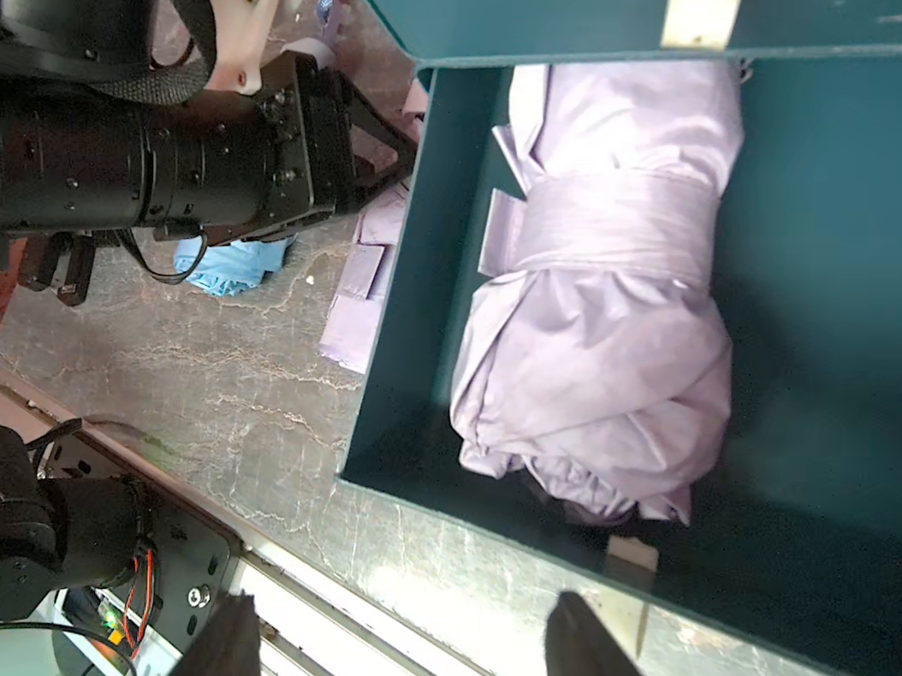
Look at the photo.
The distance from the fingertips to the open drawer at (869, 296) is 18 cm.
